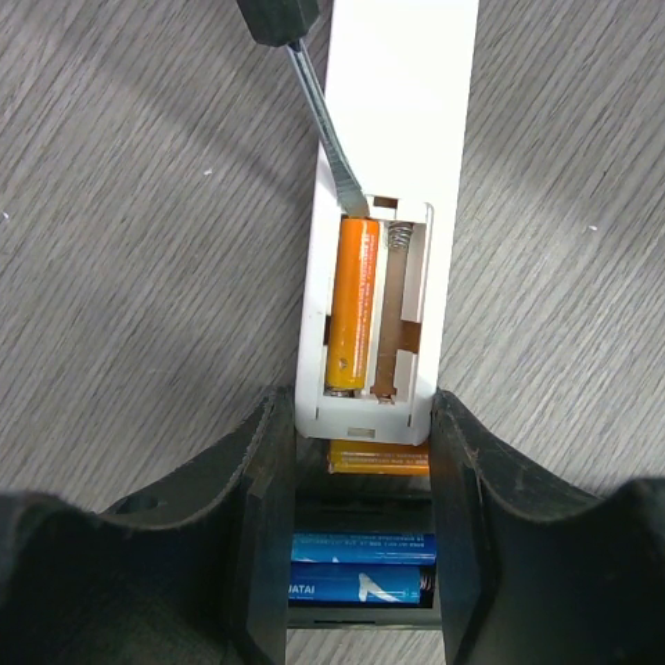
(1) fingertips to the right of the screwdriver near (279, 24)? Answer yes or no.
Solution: Yes.
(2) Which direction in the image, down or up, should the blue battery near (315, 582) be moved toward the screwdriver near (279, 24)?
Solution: Up.
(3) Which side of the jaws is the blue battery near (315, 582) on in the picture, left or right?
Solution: Left.
